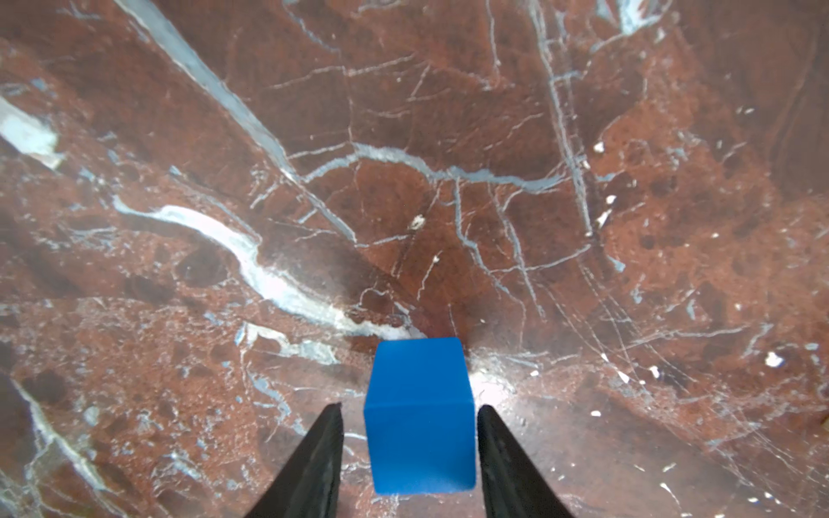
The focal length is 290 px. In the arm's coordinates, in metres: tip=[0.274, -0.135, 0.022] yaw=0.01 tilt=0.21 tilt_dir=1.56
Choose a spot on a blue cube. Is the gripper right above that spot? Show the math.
Blue cube: pixel (419, 412)
Going straight down, the gripper lands at: (410, 426)
Gap right in the picture ~ 0.002 m
Gap up in the picture ~ 0.014 m
Picture right, in the arm's axes = (cos(yaw), sin(yaw)) = (cos(0.01), sin(0.01)) = (1.000, 0.010)
Picture up, in the arm's axes = (-sin(yaw), cos(yaw)) = (-0.010, 1.000)
Move = gap right * picture right + gap up * picture up = 0.002 * (1.000, 0.010) + 0.014 * (-0.010, 1.000) = (0.002, 0.014) m
New position = tip + move = (0.274, -0.135) + (0.002, 0.014) = (0.276, -0.121) m
Distance to move = sqrt(0.002**2 + 0.014**2) = 0.014 m
Lined up (within 0.02 m)? 0.014 < 0.02, so yes
